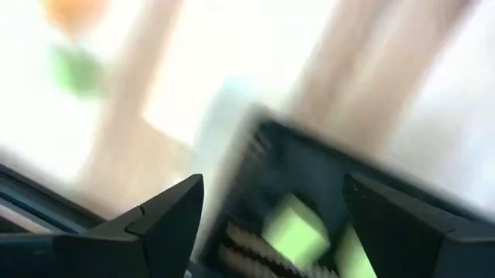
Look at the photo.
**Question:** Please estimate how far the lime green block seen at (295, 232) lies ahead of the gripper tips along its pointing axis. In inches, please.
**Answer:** ~2.0 inches

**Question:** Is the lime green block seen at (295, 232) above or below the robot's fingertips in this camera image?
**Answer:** below

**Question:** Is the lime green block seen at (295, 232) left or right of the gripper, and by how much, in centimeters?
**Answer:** right by 2.2 centimeters

